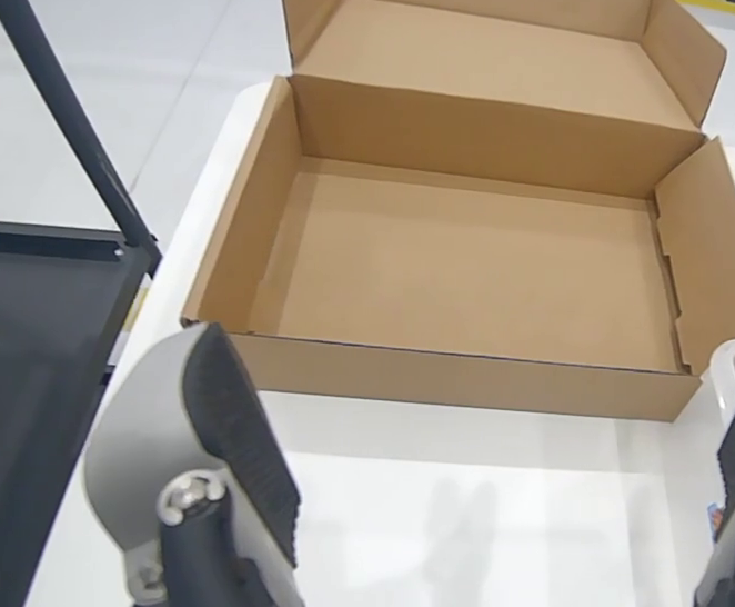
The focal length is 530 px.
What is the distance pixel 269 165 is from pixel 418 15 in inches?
10.16

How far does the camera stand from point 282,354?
0.29 m

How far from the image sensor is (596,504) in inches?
10.94

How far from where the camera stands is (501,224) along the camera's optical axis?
0.40m

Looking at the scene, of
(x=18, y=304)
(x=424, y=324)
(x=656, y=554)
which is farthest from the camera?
(x=18, y=304)

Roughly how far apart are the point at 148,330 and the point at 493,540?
0.24 meters

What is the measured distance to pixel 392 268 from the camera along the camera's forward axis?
0.38 meters

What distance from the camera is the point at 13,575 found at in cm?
44.3

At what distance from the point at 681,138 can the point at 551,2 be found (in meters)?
0.22

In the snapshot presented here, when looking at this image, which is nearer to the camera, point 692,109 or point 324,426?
point 324,426

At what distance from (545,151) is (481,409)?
21.2 centimetres

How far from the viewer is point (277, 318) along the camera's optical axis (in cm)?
35.9

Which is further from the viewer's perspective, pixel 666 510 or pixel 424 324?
pixel 424 324

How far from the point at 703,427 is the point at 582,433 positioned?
73mm

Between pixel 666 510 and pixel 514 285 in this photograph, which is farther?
pixel 514 285

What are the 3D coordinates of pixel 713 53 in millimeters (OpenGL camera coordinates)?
(257, 190, -367)

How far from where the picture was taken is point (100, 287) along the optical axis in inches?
24.15

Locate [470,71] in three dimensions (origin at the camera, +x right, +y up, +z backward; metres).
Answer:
(0.081, 0.183, -0.424)

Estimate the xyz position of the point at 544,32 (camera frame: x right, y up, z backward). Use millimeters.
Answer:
(168, 261, -502)

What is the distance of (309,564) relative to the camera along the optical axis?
27.2cm

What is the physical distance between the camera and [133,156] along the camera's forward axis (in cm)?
123.3

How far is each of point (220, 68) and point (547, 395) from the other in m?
1.36

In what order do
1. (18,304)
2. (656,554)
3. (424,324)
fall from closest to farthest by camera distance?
(656,554), (424,324), (18,304)
